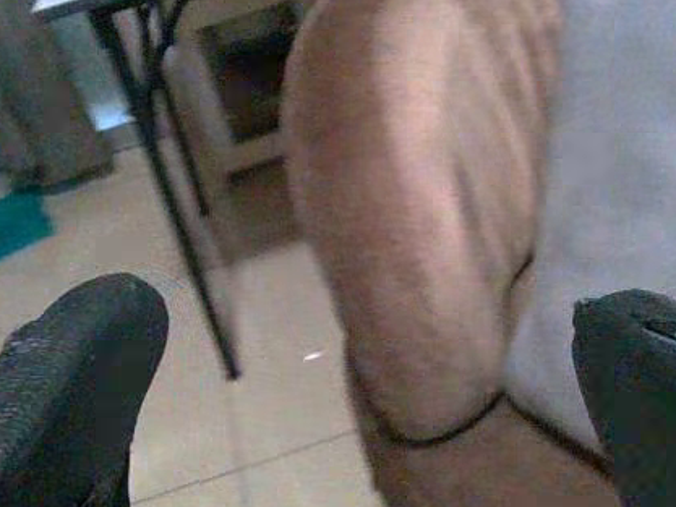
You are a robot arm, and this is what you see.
Tell me if the spot at pixel column 479, row 222 is nearer to the camera than 30 centimeters.
Answer: No
Farther one, the spot at pixel column 597, row 166 or the spot at pixel column 297, row 93?
Answer: The spot at pixel column 297, row 93
I'm trying to figure out if the spot at pixel column 649, row 331 or the spot at pixel column 479, row 298 is closer to the camera. Which?
Answer: The spot at pixel column 649, row 331
Tell me the distance between the spot at pixel column 363, row 36 and the spot at pixel column 479, row 298.
Answer: About 25.3 centimeters
How far from the camera would you say the spot at pixel column 355, row 277 is?
Answer: About 51.2 centimeters
Calculate the distance from the spot at pixel column 355, row 277 to the spot at pixel column 479, row 222.
Answer: About 15.7 centimeters
